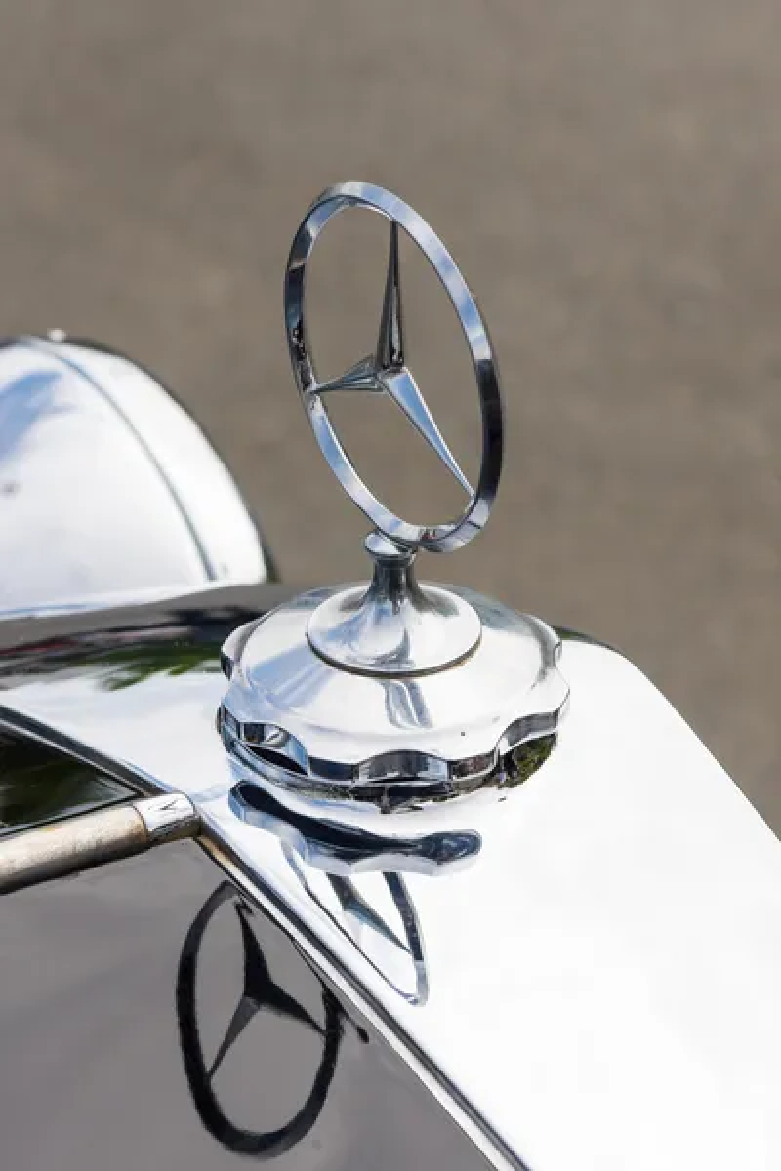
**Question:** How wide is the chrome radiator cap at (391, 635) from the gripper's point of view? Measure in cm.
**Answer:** 6.7 cm

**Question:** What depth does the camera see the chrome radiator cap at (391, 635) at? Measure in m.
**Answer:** 0.516 m

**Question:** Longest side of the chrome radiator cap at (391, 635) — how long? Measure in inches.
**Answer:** 5.1 in

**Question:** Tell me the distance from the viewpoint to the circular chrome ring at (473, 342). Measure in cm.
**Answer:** 47.9 cm

